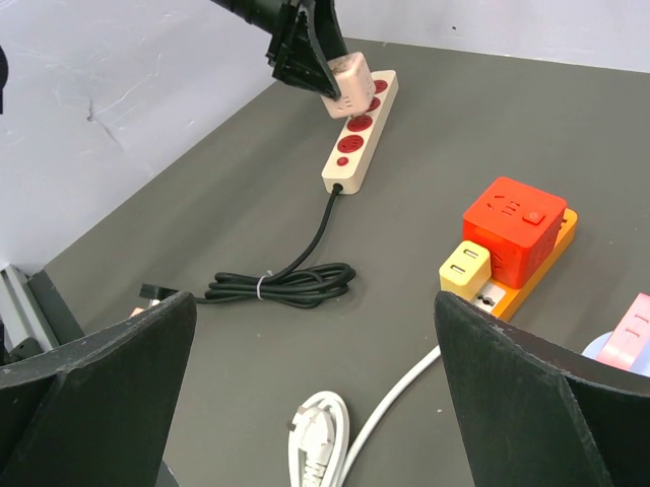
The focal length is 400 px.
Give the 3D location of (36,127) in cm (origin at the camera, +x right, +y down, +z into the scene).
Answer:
(-44.4, -18.4, 60.5)

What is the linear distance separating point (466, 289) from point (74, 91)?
2.146ft

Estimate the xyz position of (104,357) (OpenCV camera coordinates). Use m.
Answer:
(-0.049, 0.024, 0.087)

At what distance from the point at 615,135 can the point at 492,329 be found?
0.475 metres

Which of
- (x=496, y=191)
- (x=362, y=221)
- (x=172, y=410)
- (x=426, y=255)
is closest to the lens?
(x=172, y=410)

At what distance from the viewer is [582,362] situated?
0.085m

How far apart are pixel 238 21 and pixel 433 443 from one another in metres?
0.772

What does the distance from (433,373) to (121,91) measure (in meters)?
0.657

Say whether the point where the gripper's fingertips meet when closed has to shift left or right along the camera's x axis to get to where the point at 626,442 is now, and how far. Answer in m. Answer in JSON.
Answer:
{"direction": "right", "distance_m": 0.047}

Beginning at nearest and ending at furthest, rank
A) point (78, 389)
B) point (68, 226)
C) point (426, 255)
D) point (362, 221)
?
point (78, 389) < point (426, 255) < point (362, 221) < point (68, 226)

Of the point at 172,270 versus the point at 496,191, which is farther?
the point at 172,270

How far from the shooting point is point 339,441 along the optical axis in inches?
12.18

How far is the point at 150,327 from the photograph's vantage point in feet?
0.360

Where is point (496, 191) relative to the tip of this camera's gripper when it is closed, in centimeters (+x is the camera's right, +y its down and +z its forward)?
(14.6, -6.7, 18.1)

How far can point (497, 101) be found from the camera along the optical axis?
0.548 m

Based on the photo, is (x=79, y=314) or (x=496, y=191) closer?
(x=496, y=191)

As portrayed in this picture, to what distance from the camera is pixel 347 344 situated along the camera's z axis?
1.269 feet

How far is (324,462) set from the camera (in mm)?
302

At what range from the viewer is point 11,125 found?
58.4 centimetres

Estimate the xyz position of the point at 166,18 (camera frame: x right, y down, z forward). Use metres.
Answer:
(-0.269, -0.386, 0.666)

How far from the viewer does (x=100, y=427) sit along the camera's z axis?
85 millimetres

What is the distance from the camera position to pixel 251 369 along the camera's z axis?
1.315 ft

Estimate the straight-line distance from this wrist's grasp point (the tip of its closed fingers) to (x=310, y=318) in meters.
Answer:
0.275

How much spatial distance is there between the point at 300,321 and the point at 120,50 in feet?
1.797

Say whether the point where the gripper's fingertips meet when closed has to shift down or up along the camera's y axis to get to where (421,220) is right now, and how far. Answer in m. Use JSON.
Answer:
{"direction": "up", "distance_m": 0.050}

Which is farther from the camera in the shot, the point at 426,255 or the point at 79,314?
the point at 79,314

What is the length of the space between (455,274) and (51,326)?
533 millimetres
